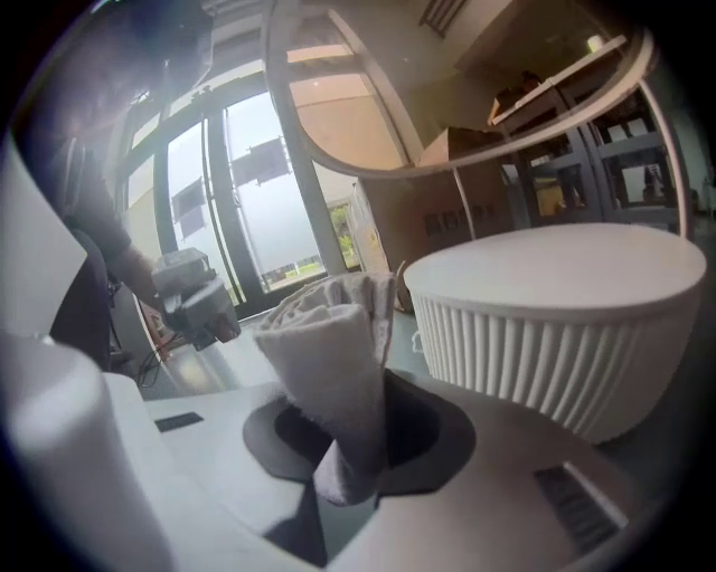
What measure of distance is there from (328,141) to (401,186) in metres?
1.449

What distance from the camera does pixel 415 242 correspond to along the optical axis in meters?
0.545

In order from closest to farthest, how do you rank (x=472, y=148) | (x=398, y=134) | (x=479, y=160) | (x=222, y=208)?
(x=479, y=160) → (x=472, y=148) → (x=222, y=208) → (x=398, y=134)

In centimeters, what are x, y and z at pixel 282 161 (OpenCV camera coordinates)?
(-74.1, -115.6, 129.0)

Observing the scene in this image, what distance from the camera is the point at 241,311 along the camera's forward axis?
139.1 cm

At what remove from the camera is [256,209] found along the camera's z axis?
4.300ft

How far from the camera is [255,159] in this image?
4.039ft

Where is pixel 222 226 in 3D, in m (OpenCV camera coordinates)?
(-1.274, -0.533, 1.238)

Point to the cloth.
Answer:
(336, 369)

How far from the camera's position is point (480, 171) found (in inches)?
22.22

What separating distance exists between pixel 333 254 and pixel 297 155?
39.29 inches

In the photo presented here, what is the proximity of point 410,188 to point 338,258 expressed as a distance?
103.3 cm

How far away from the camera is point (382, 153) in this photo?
1468 mm

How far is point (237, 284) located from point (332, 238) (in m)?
0.978

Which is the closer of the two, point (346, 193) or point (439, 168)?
point (439, 168)

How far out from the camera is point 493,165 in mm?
574

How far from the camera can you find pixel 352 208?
68.9 cm

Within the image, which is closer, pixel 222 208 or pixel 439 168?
pixel 439 168
